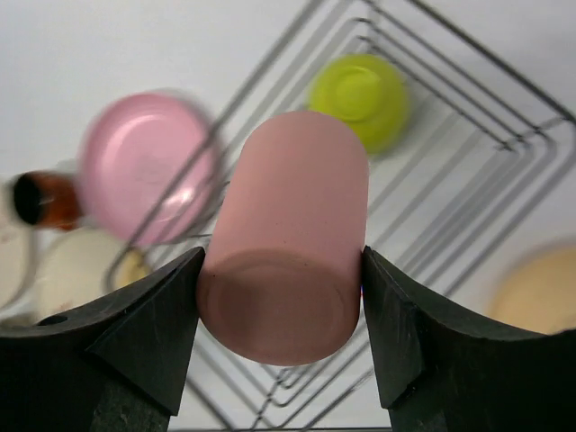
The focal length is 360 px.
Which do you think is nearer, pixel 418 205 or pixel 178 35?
pixel 418 205

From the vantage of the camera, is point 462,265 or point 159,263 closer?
point 462,265

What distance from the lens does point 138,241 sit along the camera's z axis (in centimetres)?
50.1

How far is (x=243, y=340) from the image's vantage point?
128mm

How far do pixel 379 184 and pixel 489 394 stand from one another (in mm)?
368

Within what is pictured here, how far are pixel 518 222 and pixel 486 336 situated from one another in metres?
0.371

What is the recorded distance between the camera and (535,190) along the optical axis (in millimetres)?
368

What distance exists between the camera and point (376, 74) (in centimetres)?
33.2

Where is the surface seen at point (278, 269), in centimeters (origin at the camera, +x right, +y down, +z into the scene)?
(-0.5, 1.8, 11.4)

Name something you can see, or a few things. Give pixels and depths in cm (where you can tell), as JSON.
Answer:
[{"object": "lime-green bowl", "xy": [360, 94], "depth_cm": 33.7}, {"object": "black wire dish rack", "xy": [469, 181]}, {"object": "salmon cup", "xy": [288, 243], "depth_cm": 11.3}]

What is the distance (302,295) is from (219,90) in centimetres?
41.5

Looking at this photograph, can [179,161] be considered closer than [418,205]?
No

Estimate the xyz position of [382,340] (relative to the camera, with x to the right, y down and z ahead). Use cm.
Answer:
(2.7, 4.0, 11.1)

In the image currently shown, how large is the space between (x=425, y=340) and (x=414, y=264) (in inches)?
13.60

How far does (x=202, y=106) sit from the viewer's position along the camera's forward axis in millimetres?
476

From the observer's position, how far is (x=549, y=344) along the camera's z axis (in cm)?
4.1

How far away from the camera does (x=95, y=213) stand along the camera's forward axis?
20.38 inches

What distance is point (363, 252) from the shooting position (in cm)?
14.0
